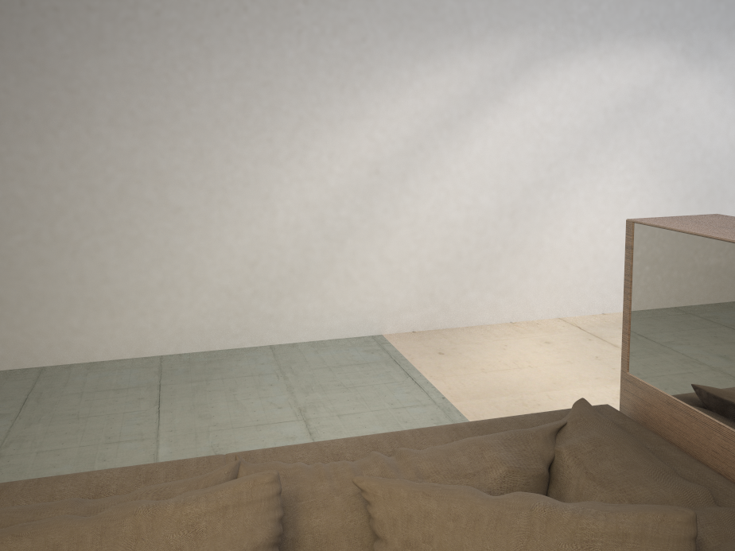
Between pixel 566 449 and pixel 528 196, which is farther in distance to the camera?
pixel 528 196

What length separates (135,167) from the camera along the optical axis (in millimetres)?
3575

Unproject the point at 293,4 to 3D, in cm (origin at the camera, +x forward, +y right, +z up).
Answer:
(361, -39, 143)

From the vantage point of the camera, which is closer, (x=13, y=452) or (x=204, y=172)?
(x=13, y=452)

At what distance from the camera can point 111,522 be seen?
971 millimetres

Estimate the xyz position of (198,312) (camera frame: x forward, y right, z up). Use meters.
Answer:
(3.81, -0.91, -0.20)

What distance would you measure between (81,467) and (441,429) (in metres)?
1.73

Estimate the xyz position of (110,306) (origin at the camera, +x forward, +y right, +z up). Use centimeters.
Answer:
(369, -134, -16)

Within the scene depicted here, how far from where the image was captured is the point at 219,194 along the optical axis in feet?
12.2

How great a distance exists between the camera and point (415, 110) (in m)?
3.91

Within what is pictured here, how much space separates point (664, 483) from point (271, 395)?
231cm

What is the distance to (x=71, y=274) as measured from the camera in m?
3.60

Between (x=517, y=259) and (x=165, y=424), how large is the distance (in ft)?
7.52

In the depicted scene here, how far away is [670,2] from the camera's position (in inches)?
165

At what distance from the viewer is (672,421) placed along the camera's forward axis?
1.37 meters

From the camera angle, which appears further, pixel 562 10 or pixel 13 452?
pixel 562 10

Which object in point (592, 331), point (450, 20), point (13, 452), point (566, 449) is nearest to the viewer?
point (566, 449)

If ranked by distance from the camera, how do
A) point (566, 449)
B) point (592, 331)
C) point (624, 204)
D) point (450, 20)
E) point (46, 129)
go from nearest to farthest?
point (566, 449) → point (46, 129) → point (450, 20) → point (592, 331) → point (624, 204)

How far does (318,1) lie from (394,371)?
1.97m

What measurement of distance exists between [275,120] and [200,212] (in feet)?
2.09

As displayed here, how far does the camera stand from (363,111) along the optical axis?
12.6ft

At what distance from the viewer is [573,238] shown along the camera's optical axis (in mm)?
4337

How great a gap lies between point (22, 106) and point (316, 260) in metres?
1.68
